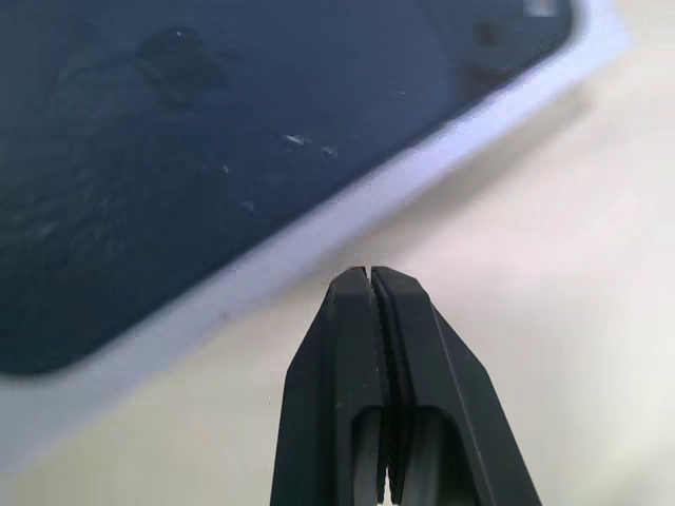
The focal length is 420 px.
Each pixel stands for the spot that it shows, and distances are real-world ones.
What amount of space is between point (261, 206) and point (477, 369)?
2.19 inches

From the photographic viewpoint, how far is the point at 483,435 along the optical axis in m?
0.058

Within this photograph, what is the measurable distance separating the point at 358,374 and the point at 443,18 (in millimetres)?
94

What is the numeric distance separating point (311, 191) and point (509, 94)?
66 millimetres

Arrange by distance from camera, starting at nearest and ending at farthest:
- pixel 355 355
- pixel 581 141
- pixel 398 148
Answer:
1. pixel 355 355
2. pixel 398 148
3. pixel 581 141

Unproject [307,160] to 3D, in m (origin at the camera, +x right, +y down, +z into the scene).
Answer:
(-0.006, -0.021, 0.097)

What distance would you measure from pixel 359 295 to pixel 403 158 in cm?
4.2

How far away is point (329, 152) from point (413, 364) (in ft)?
0.179

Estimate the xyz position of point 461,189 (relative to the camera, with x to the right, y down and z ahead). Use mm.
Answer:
(39, -19, 127)

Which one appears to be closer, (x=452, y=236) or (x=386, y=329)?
(x=386, y=329)

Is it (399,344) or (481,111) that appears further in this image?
(481,111)

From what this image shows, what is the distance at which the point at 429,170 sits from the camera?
0.345 ft

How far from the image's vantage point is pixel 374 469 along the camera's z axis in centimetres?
6.2

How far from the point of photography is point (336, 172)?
9.8 cm

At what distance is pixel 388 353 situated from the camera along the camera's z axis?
2.77 inches

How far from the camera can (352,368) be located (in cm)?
6.4

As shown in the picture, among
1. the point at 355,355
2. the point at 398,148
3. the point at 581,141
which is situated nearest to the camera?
the point at 355,355

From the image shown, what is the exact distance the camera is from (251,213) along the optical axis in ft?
0.304

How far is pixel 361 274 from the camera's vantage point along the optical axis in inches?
3.43

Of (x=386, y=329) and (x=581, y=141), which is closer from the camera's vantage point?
(x=386, y=329)

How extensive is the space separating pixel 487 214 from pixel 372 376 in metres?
0.086

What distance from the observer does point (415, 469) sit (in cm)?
6.4

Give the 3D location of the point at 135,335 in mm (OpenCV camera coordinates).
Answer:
(-40, 17, 83)
